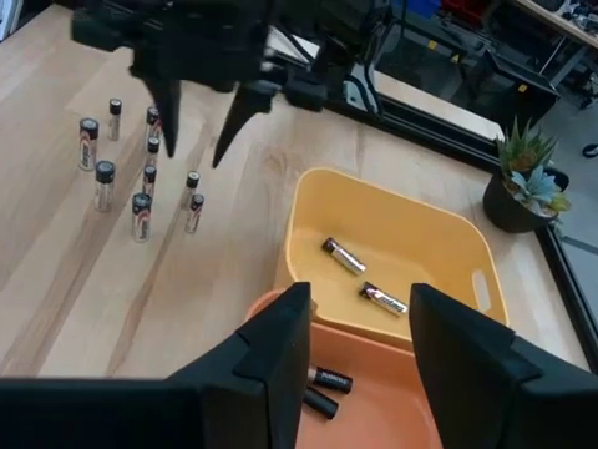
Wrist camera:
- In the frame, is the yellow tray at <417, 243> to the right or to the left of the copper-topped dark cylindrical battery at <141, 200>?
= right
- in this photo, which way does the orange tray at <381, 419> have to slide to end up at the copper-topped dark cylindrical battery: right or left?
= left
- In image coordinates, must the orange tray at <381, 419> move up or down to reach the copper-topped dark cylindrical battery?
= up
